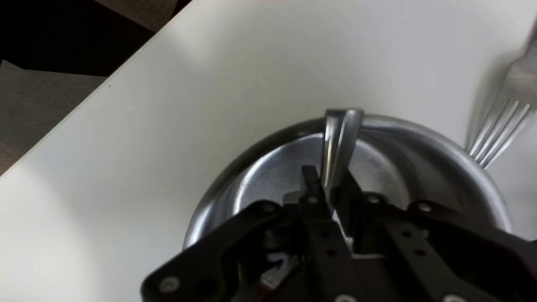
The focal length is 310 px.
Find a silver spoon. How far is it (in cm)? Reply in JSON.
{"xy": [341, 134], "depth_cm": 14.1}
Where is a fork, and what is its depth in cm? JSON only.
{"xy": [515, 88], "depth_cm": 19.7}
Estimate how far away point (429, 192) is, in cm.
18.3
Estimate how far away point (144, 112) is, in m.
0.213
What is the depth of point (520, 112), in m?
0.199
